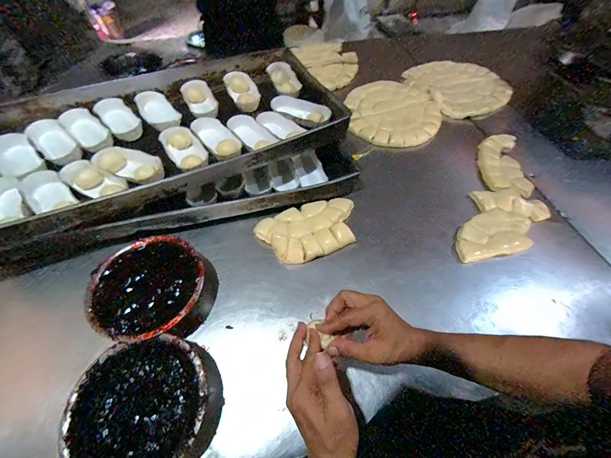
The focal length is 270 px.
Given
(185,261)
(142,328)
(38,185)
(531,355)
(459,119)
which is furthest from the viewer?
(459,119)

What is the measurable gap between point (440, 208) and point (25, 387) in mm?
901

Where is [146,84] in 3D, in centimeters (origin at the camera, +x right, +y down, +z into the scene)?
(-43.6, -39.8, 75.4)

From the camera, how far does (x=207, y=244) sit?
0.59m

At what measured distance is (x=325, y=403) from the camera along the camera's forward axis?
0.930 feet

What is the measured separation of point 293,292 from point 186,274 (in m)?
0.20

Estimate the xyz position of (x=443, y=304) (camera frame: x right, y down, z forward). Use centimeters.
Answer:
(26.3, 14.4, 52.6)

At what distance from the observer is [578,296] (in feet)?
1.71

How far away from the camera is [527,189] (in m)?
0.67

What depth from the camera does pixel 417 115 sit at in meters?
0.82

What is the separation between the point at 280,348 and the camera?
0.47 metres

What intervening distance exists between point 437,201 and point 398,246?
6.66 inches

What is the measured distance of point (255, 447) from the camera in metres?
0.40

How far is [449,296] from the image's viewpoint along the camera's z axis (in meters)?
0.53

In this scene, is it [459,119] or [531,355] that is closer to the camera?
[531,355]

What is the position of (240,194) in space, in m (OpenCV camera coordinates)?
(-0.149, -0.079, 0.627)

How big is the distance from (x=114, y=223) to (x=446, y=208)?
2.352ft

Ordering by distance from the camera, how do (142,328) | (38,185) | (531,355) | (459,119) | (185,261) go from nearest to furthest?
(531,355)
(142,328)
(185,261)
(38,185)
(459,119)

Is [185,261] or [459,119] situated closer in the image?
[185,261]

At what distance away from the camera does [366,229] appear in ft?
2.02

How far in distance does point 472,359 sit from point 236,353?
35.1 cm

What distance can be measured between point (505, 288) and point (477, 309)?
0.07 metres

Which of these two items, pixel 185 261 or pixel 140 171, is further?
pixel 140 171
